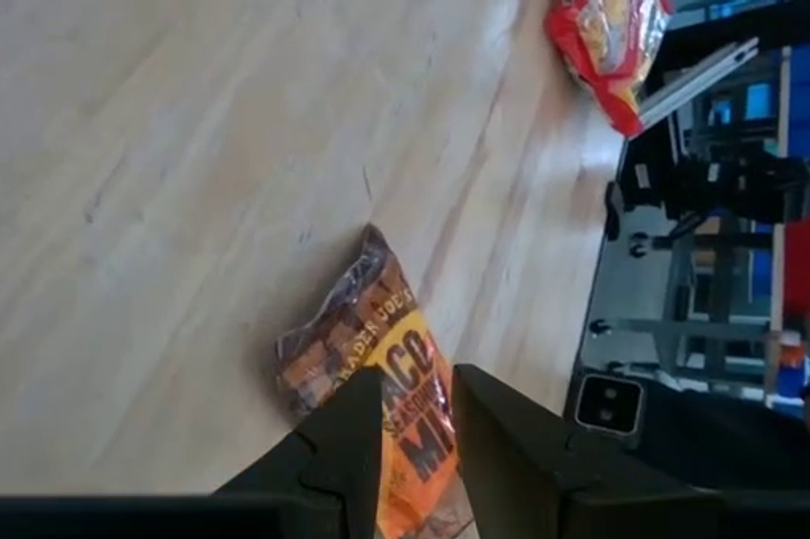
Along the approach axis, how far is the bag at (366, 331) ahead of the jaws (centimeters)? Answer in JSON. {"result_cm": 6.7}
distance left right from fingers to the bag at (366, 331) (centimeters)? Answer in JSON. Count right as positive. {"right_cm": -1.0}
